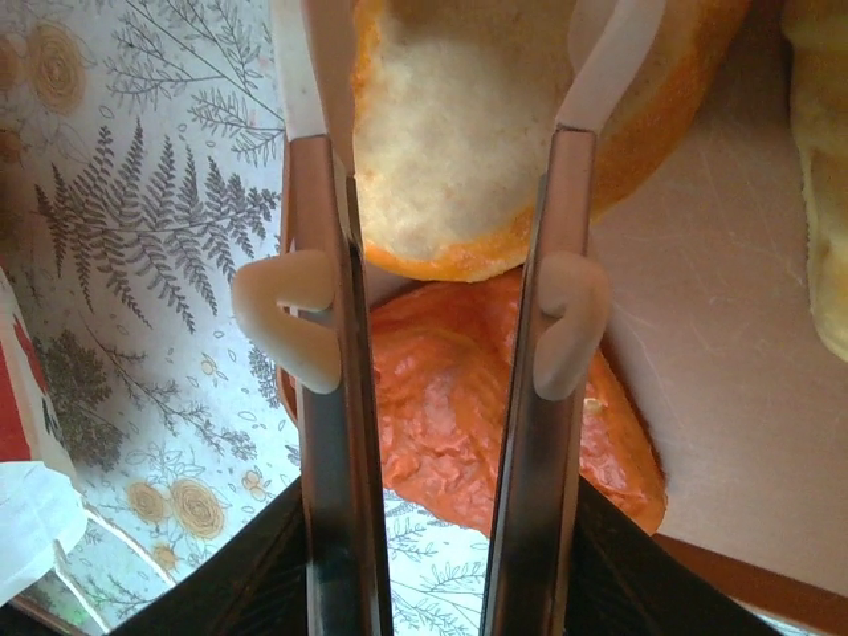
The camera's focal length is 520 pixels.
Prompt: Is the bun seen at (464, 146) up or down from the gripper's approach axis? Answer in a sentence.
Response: For pointing at the bun seen at (464, 146), the required vertical shift in the gripper frame is up.

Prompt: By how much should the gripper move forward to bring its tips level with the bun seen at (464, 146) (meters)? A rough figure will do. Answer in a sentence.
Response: Counting only the direction the gripper points, the bun seen at (464, 146) is ahead of the jaw tips by 0.06 m.

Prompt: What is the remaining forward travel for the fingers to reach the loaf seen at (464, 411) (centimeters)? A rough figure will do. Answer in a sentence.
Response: For the fingertips to be even with the loaf seen at (464, 411), the arm must advance 6 cm.

